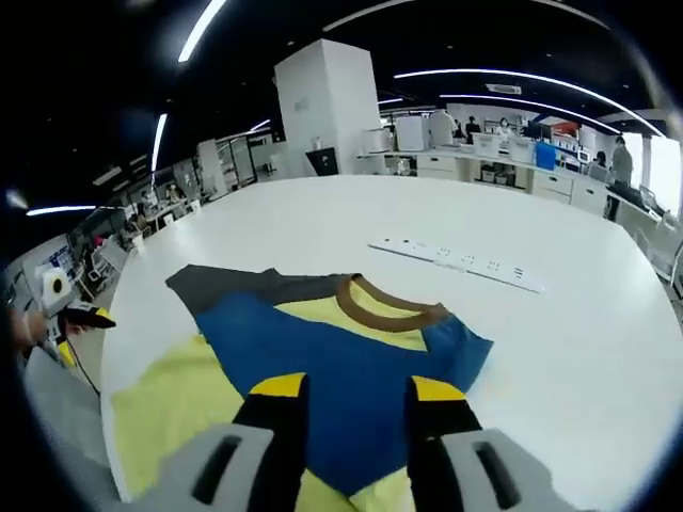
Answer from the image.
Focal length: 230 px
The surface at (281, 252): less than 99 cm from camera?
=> yes
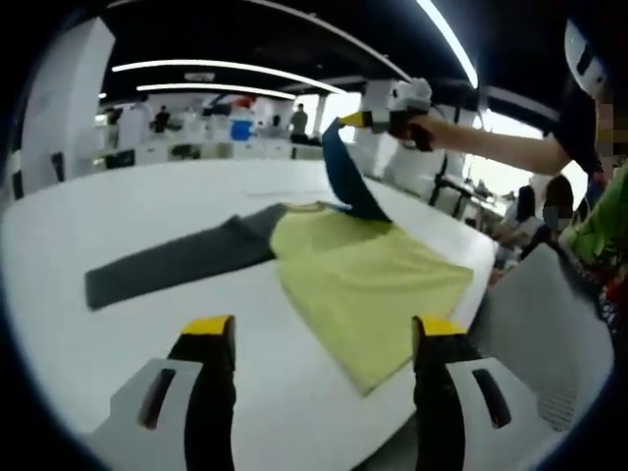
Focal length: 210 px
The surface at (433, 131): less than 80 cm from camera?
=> yes
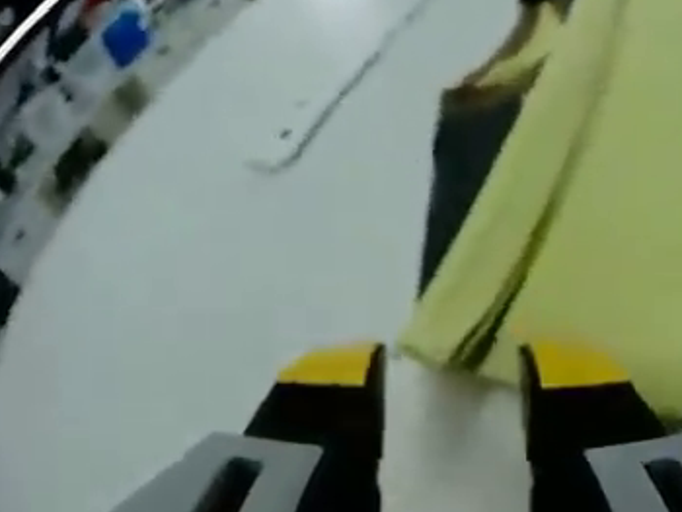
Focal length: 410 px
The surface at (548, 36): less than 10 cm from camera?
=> no
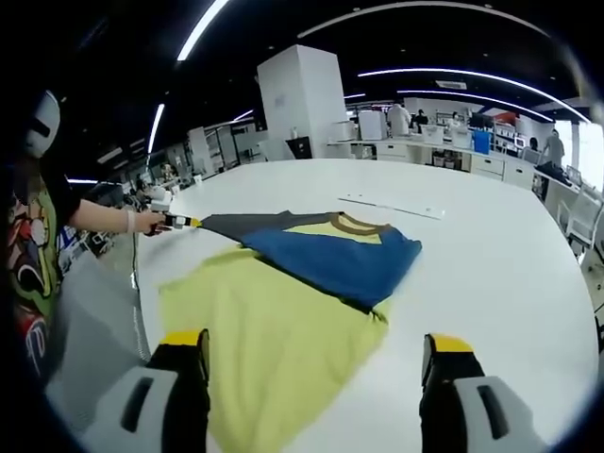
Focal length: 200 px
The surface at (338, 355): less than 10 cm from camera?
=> no
